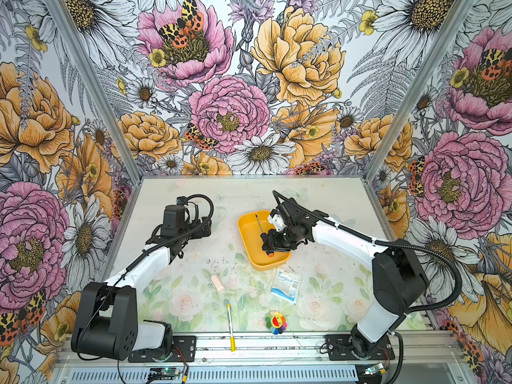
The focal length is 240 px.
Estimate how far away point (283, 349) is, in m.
0.769
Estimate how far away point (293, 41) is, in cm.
82.0
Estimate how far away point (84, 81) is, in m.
0.862
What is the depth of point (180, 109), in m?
1.001
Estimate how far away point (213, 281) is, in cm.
85.9
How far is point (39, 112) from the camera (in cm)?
67.5
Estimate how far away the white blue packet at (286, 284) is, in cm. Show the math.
Physical size ≈ 10.3 cm
Edge pixels: (282, 298), (290, 271)
Size in the image = sqrt((290 - 282)^2 + (298 - 271)^2) = 28 px
Depth = focal length * physical size / size in the image = 240 * 10.3 / 28 = 88.3 cm
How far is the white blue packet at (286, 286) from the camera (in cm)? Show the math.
Physical size ≈ 9.8 cm
Edge pixels: (272, 282), (299, 289)
Size in the image = sqrt((299 - 272)^2 + (289 - 282)^2) = 28 px
Depth = focal length * physical size / size in the image = 240 * 9.8 / 28 = 84.0 cm
